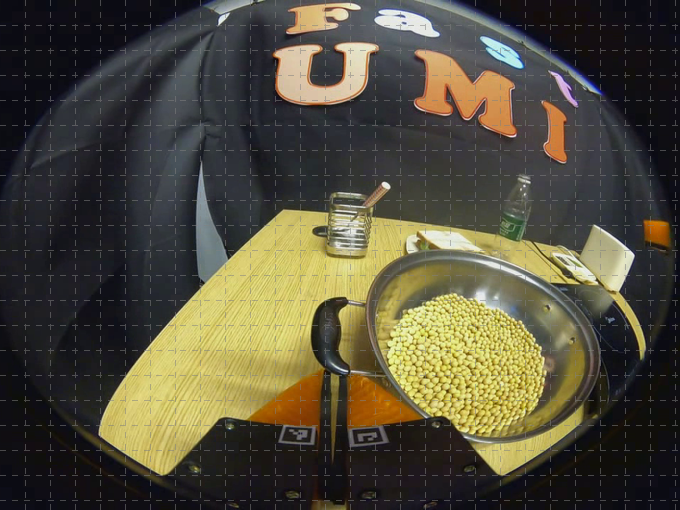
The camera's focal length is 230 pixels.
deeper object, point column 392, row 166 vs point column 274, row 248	point column 392, row 166
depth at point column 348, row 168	62.5 cm
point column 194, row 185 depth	56.1 cm
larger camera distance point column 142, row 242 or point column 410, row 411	point column 142, row 242
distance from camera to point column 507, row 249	42.9 cm
